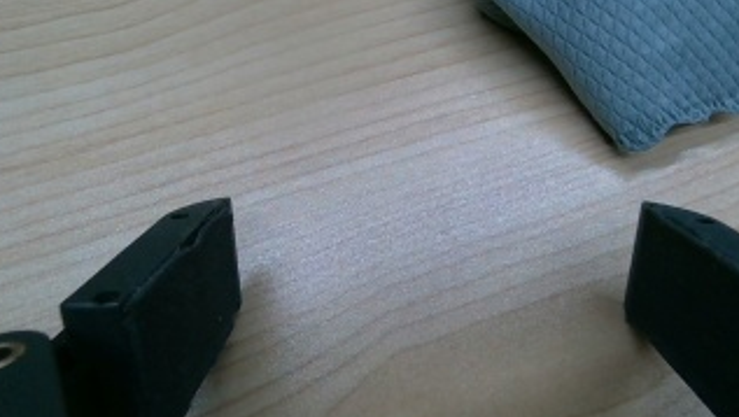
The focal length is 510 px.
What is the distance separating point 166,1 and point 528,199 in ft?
0.376

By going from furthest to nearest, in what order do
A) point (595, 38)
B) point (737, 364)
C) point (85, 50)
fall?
point (85, 50) → point (595, 38) → point (737, 364)

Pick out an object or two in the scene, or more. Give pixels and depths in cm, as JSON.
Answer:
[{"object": "cloth", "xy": [686, 17], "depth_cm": 11.3}]

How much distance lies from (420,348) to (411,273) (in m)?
0.015

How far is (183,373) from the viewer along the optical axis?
0.071 metres

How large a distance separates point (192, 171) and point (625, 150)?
0.330 feet

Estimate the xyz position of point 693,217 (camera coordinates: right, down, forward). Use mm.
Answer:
(52, 1, 79)

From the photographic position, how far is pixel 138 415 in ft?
0.209

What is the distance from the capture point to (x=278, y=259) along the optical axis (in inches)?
4.22

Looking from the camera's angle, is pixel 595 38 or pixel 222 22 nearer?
pixel 595 38

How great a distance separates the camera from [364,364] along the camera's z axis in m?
0.097

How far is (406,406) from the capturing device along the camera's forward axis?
3.66 inches

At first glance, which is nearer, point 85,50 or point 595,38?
point 595,38

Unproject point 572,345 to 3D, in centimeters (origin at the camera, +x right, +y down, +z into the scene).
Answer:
(3.9, 2.7, 9.7)

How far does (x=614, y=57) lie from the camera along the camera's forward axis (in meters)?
0.113

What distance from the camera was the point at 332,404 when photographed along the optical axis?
94 mm

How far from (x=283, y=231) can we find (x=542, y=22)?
0.257 ft

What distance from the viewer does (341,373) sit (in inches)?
3.78
